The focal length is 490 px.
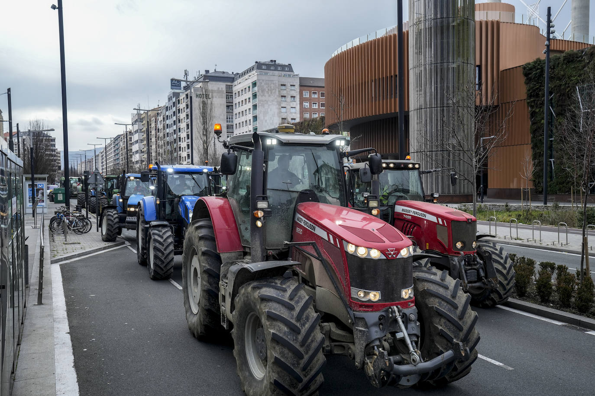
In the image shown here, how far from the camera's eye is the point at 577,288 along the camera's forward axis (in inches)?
325

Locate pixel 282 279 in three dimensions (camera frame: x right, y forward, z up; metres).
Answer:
(-0.14, 4.74, -0.79)

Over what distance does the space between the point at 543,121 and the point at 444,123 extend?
12658 mm

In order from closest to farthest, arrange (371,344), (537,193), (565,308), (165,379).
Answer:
1. (371,344)
2. (165,379)
3. (565,308)
4. (537,193)

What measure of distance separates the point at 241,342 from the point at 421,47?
31247 mm

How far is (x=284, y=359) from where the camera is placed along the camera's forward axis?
4.17 m

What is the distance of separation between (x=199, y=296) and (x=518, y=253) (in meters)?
11.7

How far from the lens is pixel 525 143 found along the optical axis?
129ft

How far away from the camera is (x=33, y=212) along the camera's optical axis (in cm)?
2617

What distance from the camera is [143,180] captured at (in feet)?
42.8

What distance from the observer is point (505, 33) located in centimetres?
4056

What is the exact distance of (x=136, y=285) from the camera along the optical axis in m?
10.6

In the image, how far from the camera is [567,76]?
3506 cm

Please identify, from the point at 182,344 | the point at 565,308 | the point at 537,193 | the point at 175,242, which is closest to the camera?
the point at 182,344

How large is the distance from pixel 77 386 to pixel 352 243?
343 centimetres

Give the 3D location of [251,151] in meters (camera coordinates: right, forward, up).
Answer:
(-0.54, 5.80, 0.55)

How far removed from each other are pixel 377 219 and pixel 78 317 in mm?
5651

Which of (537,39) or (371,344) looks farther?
(537,39)

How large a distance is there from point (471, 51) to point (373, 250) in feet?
105

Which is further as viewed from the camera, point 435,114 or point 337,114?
point 337,114

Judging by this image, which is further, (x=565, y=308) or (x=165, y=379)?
(x=565, y=308)

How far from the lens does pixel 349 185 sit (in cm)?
619

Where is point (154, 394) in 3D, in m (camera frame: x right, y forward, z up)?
(-1.48, 5.11, -2.04)
